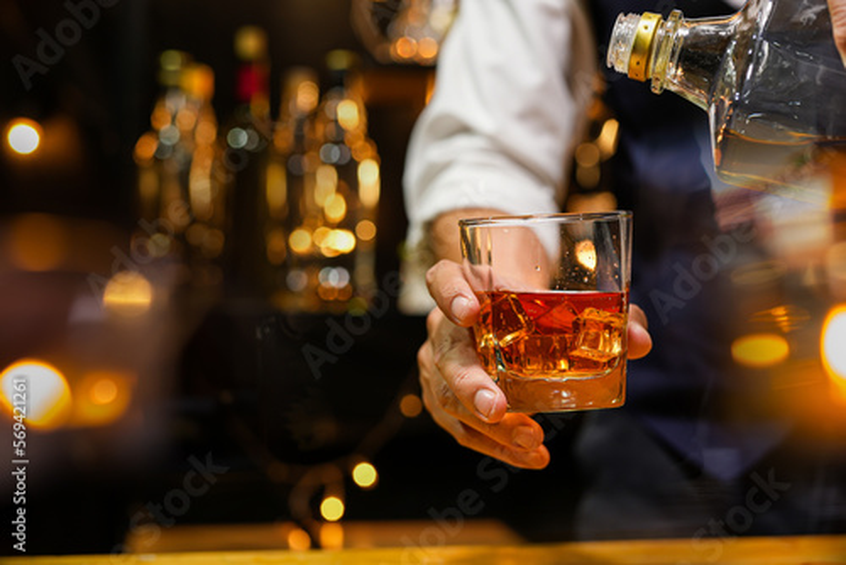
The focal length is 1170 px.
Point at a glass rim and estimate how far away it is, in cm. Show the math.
Pixel: (545, 219)
Opposite edges: (459, 222), (631, 213)
Size in pixels = √((631 − 459)² + (222 − 213)²) = 172 px
Real size ≈ 8.0 cm
Depth = focal length × real size / size in pixels = 1170 × 8.0 / 172 = 54.4 cm
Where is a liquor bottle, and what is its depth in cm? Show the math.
Pixel: (246, 161)
Opposite edges: (242, 296), (252, 26)
Size in pixels = √((252 − 242)² + (296 − 26)²) = 270 px
Real size ≈ 30.9 cm
Depth = focal length × real size / size in pixels = 1170 × 30.9 / 270 = 133.9 cm
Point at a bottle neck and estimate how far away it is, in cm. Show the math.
Pixel: (672, 51)
Opposite edges: (611, 46), (725, 54)
Size in pixels = √((725 − 611)² + (54 − 46)²) = 114 px
Real size ≈ 5.4 cm
Depth = focal length × real size / size in pixels = 1170 × 5.4 / 114 = 55.4 cm
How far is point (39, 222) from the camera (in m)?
1.194
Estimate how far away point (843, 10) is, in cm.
48.8
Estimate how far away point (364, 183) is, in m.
1.287
